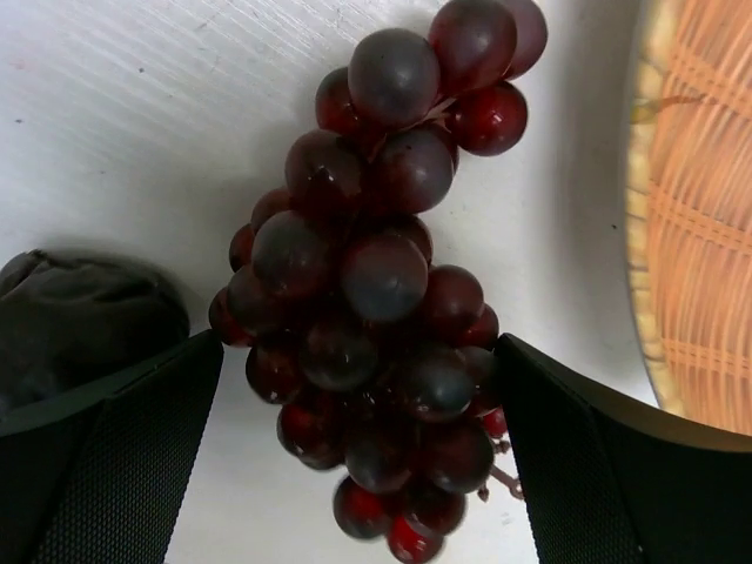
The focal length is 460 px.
Which direction, left or right, aligns the end effector with the fruit bowl near x=690, y=128? Format: JSON
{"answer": "right"}

Along the approach vector, what's the offset from the TCP to the fruit bowl near x=690, y=128? (Unit: cm) Format: JSON
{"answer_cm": 4}

